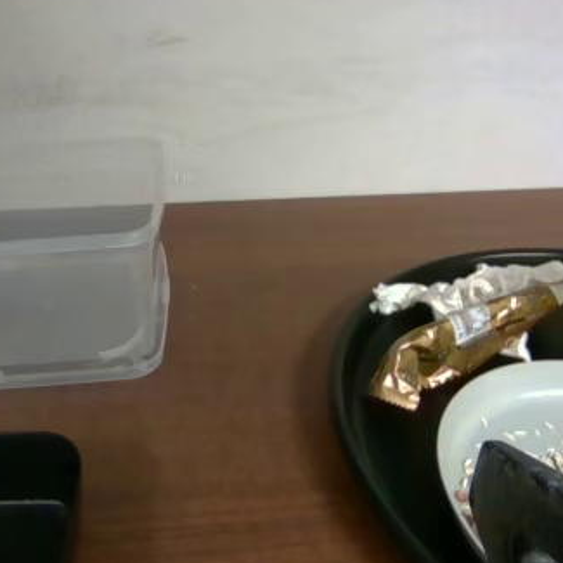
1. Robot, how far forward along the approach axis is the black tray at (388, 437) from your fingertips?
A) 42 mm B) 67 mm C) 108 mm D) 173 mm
D
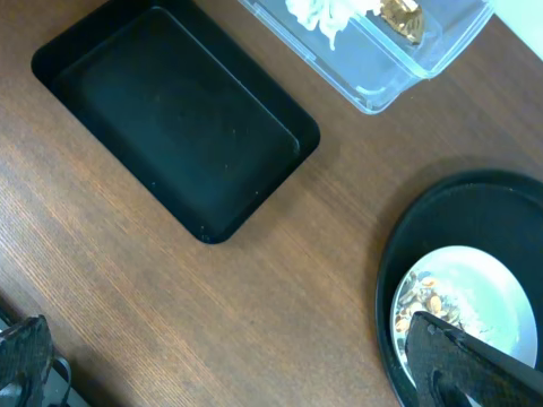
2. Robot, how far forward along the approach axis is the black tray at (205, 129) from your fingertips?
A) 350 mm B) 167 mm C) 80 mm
A
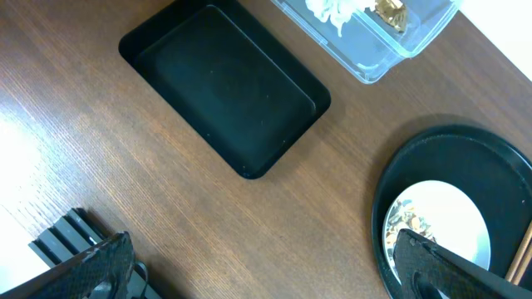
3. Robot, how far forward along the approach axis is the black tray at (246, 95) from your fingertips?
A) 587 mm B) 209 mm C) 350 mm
C
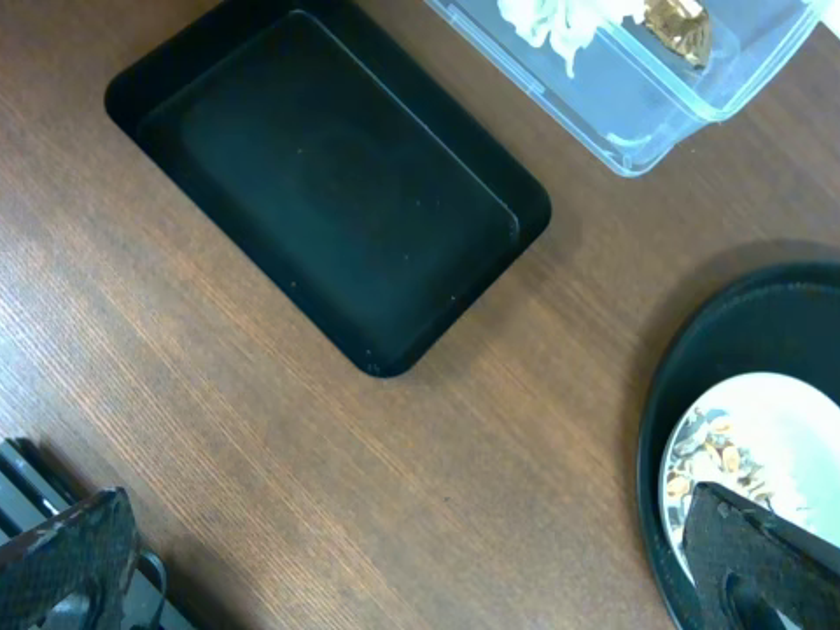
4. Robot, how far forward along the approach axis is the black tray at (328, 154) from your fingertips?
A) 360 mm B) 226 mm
A
